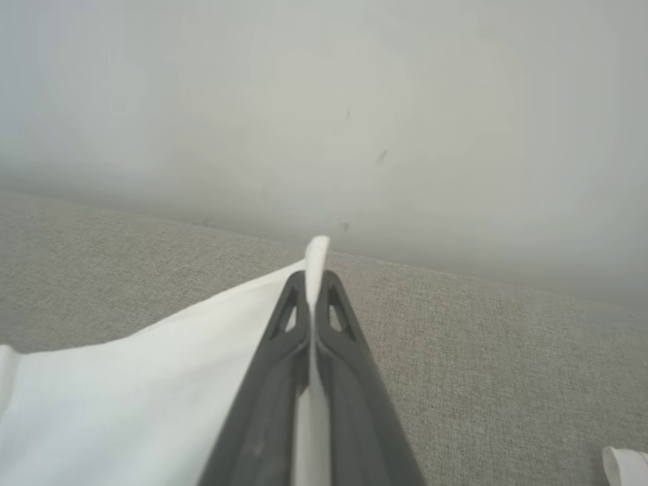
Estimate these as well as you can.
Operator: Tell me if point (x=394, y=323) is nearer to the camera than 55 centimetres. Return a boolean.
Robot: true
